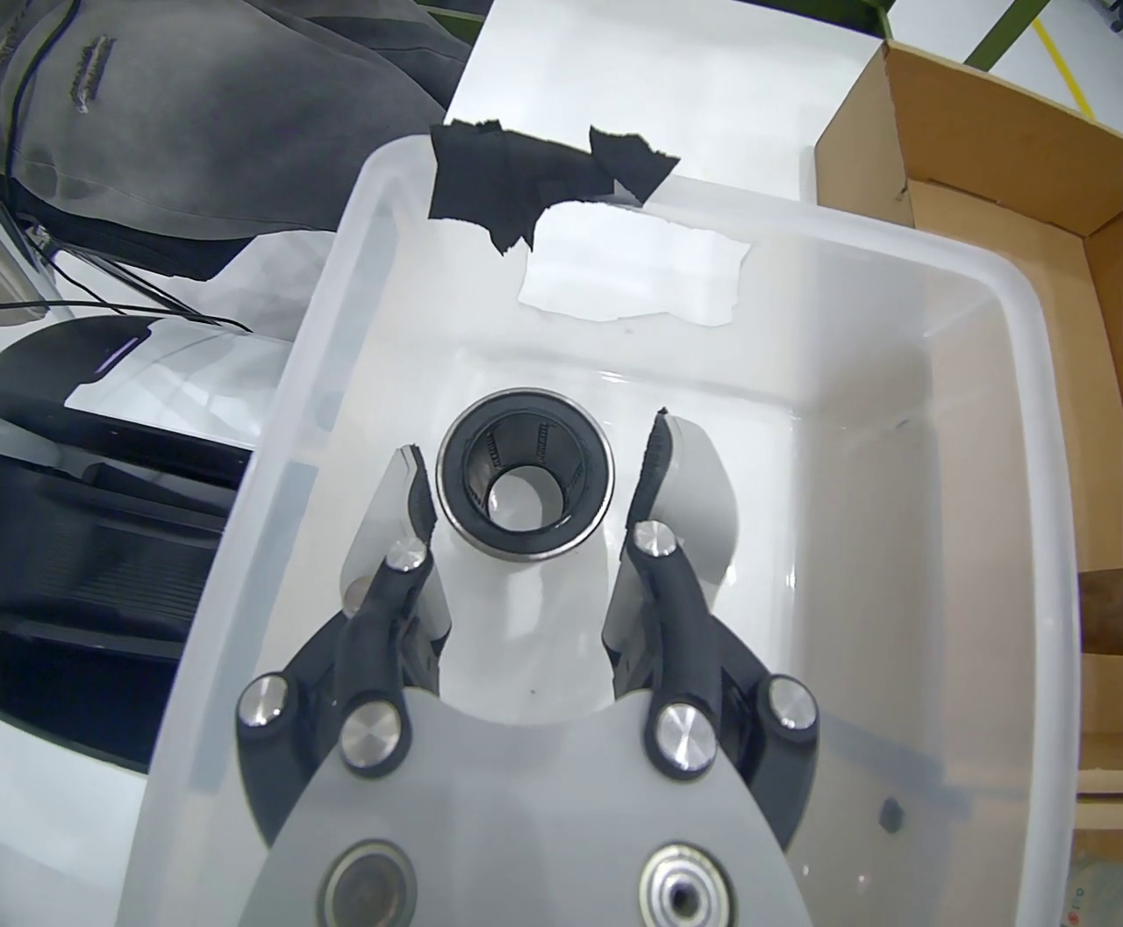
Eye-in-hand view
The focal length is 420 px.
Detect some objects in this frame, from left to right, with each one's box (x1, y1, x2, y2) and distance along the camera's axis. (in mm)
1. gray fabric bag: [0, 0, 469, 240]; 289 mm
2. clear plastic bin: [119, 138, 1078, 927]; 157 mm
3. black tape: [429, 121, 679, 253]; 120 mm

